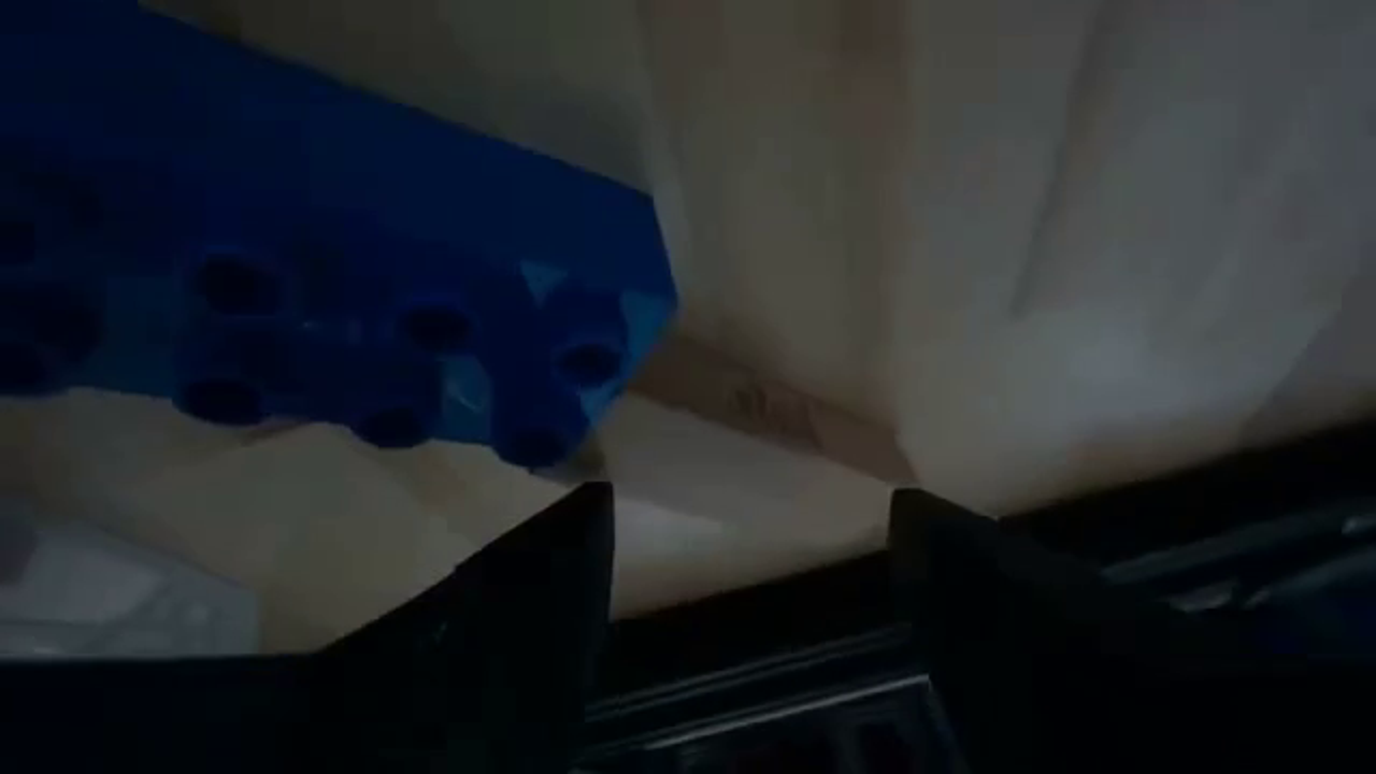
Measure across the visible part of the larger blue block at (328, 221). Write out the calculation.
Actual size ≈ 3.4 cm
Opposite edges: (301, 417), (347, 89)
Size in the image = sqrt((347 - 301)^2 + (417 - 89)^2) = 331 px
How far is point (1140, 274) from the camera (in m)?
0.120
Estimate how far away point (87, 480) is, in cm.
10.8
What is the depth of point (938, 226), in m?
0.101
